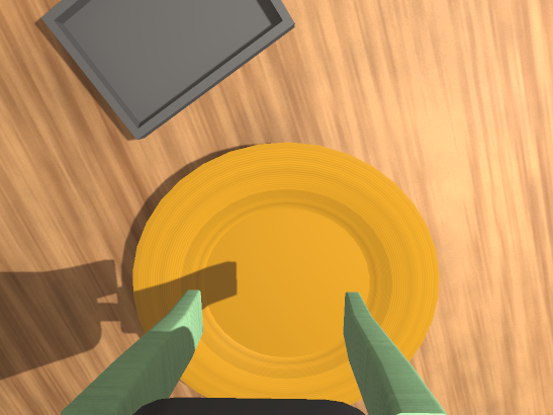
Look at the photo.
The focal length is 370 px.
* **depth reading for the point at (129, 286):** 25.0 cm
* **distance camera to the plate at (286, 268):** 23.8 cm
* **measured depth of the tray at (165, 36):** 20.4 cm
